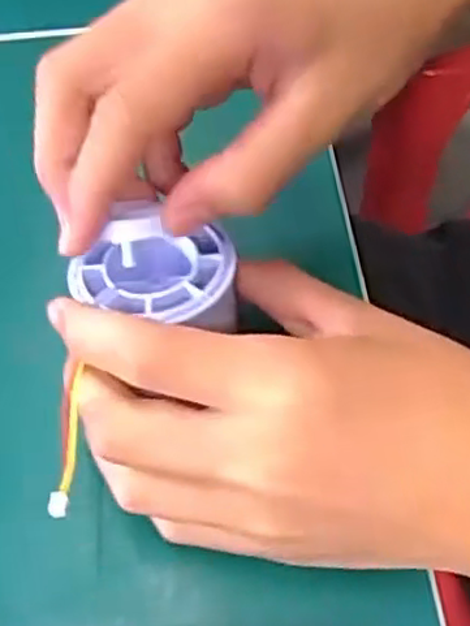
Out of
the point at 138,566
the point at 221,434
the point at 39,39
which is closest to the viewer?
the point at 221,434

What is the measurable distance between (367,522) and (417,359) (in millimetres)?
48

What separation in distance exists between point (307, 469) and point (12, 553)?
0.117 meters

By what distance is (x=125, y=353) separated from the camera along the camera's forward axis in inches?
9.42

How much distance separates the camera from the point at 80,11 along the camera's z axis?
56.9 centimetres

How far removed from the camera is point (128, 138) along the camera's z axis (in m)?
0.229

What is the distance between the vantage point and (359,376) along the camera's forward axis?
23.8 cm

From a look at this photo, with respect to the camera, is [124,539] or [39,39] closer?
[124,539]

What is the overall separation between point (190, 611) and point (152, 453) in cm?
5.9

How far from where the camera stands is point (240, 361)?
0.770ft

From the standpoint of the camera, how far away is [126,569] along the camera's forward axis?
0.279 metres

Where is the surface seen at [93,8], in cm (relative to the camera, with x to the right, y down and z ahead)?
(-10.4, -22.2, 56.9)

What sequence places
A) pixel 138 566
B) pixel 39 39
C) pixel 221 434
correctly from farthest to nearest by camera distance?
pixel 39 39, pixel 138 566, pixel 221 434

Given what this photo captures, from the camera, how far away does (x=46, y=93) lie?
246 millimetres

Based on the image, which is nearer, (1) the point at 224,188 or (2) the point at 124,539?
(1) the point at 224,188

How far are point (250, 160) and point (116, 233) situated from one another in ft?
0.152

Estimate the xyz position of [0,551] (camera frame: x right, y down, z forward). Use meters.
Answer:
(-0.080, 0.080, 0.289)

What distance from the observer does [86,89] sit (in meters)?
0.244

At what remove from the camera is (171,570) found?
277 mm

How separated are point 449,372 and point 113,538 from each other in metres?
0.124

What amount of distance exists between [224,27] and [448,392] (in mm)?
123

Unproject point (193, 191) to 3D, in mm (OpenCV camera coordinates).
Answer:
(-13, -37, 245)

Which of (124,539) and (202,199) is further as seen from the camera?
(124,539)
